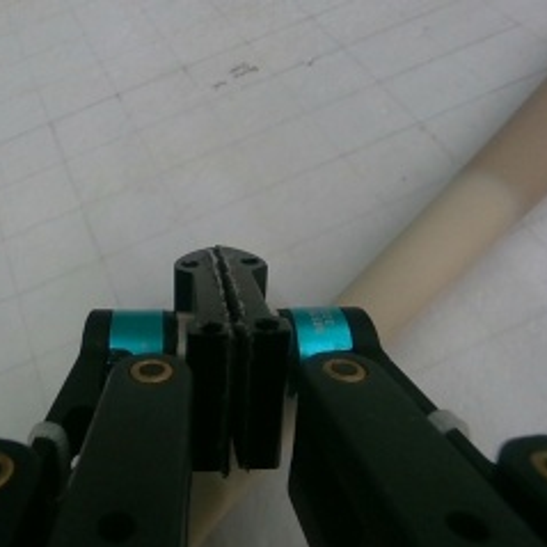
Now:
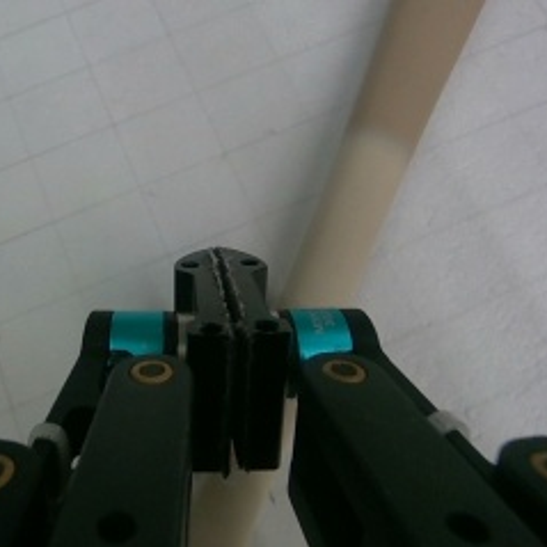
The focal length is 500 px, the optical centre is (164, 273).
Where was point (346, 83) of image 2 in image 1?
hidden
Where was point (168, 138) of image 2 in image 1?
hidden
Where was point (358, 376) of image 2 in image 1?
on the gripper
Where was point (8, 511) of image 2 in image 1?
on the gripper
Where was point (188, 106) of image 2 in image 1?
hidden
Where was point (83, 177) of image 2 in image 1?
hidden
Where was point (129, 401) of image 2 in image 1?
on the gripper
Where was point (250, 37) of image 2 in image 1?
hidden
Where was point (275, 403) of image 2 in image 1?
on the gripper
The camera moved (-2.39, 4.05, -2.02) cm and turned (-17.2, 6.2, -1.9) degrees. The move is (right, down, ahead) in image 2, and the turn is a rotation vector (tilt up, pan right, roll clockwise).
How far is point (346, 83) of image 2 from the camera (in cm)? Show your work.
In image 1: hidden, so can't triangulate
Estimated depth ~ 13.0 cm
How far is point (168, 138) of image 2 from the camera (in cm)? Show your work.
In image 1: hidden, so can't triangulate
Estimated depth ~ 12.9 cm
